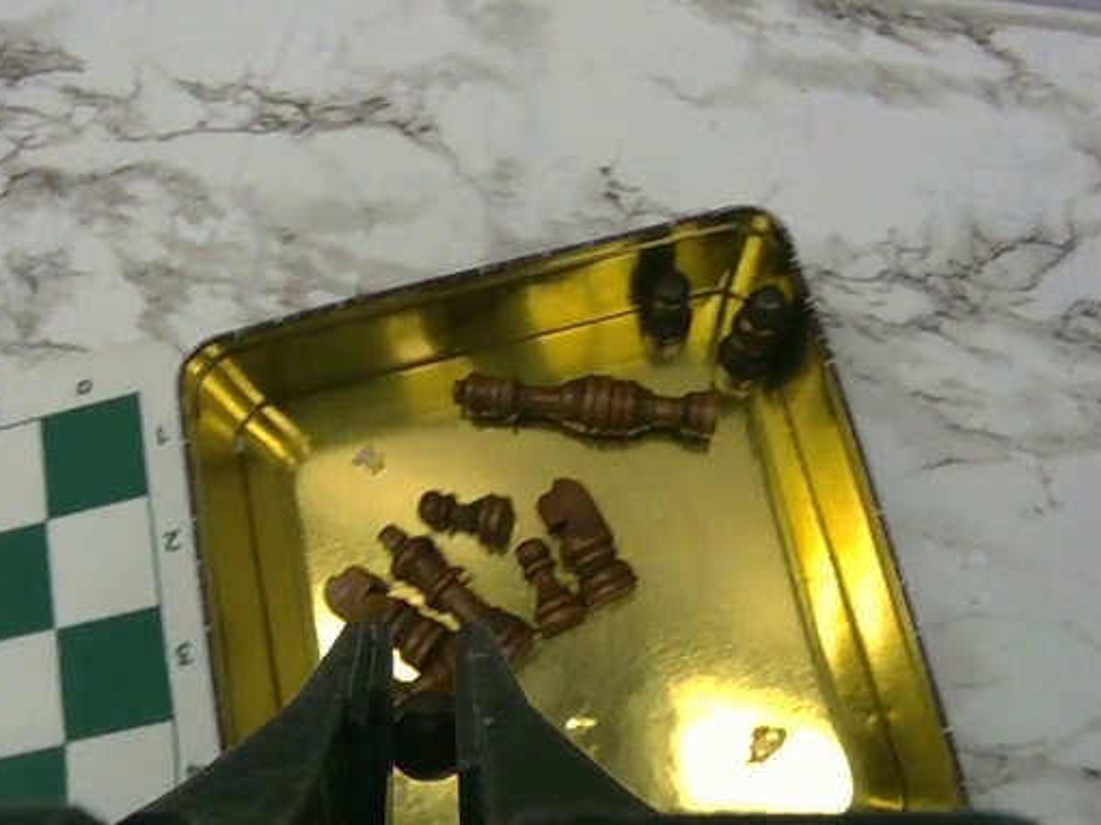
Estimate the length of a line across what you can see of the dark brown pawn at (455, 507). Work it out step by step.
Actual span ~ 2.9 cm
Endpoints: (424, 497), (513, 528)
Apparent span = sqrt((513 - 424)**2 + (528 - 497)**2) = 94 px
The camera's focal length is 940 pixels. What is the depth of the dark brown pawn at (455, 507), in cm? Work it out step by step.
Depth = focal length * actual span / apparent span = 940 * 2.9 / 94 = 29.0 cm
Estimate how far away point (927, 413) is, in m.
0.281
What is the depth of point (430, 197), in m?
0.322
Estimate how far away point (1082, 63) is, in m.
0.300
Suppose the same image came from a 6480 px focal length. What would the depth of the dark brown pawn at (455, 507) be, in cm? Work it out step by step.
Depth = focal length * actual span / apparent span = 6480 * 2.9 / 94 = 199.9 cm
